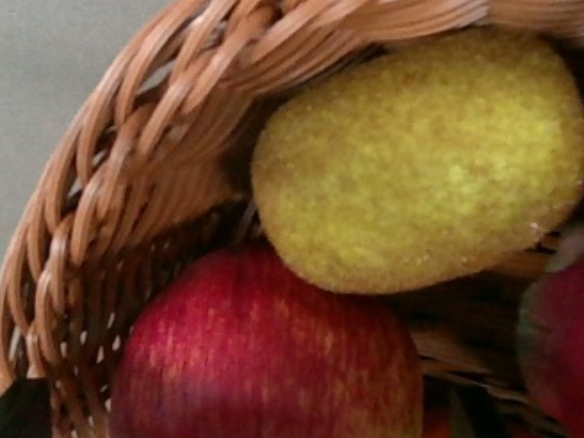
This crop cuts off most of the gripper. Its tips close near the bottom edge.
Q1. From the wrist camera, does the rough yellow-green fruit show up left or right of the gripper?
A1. right

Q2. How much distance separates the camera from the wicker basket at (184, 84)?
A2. 12 cm

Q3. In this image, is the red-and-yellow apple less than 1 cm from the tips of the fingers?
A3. no

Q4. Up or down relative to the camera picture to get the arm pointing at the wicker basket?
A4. up

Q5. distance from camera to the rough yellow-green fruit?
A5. 12 cm

